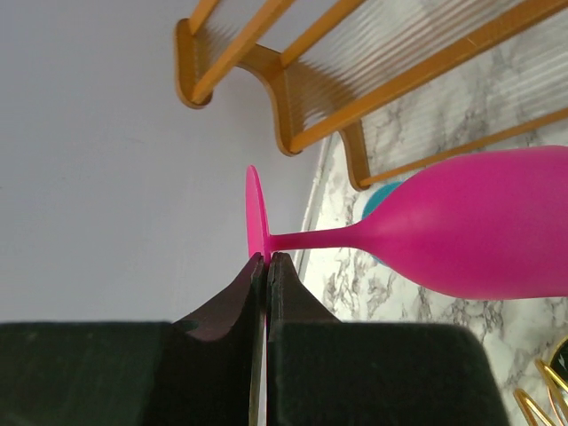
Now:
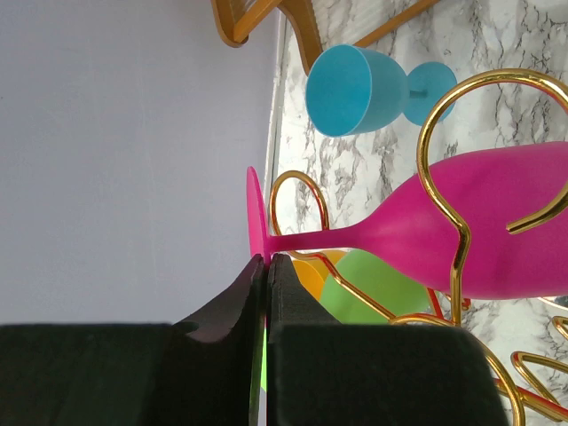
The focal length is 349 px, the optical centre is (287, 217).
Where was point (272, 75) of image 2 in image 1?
[313, 176]
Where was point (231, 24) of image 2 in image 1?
[289, 138]
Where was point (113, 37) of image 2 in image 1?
[175, 133]
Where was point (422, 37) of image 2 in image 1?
hidden
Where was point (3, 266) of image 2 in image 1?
hidden
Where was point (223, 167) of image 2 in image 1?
hidden
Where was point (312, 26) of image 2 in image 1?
[360, 140]
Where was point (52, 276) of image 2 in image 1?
hidden
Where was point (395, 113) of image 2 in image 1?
hidden
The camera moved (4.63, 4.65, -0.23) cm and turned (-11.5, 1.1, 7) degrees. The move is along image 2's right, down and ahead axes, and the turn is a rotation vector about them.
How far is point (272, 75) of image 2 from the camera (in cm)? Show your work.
Same point in image 1: (313, 176)
Lens distortion: small
With the camera's turn undone = (313, 176) rotated by (11.5, -1.1, -7) degrees = (297, 100)
Disparity in x = 297 - 272 = 25 px
Pixels from centre = 297 - 287 = 10 px
Depth = (focal length * move right - pixels from centre * move ahead) / disparity = (349 * 4.63 - 10 * (-0.23)) / 25 = (1615.87 - (-2.3)) / 25 = 1618.17 / 25 = 64.7 cm
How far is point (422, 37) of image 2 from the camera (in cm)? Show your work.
Same point in image 1: hidden, so can't triangulate
Depth by eye ~ 41.4 cm
